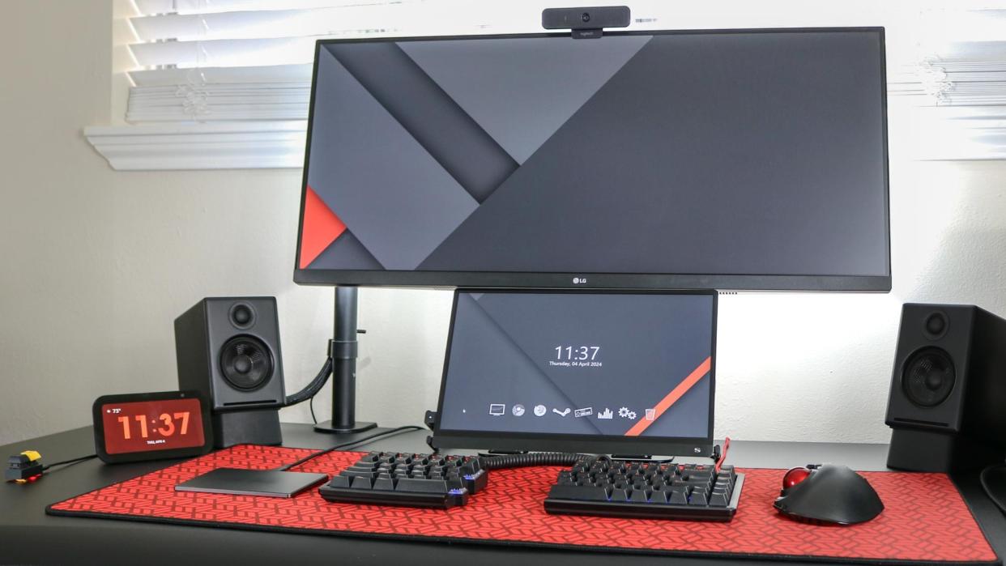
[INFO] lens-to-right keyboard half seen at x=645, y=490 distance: 1.5 m
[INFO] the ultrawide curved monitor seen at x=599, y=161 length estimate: 0.7 m
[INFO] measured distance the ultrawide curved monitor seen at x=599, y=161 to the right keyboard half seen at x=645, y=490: 0.5 m
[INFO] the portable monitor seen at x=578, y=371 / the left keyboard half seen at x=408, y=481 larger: the portable monitor
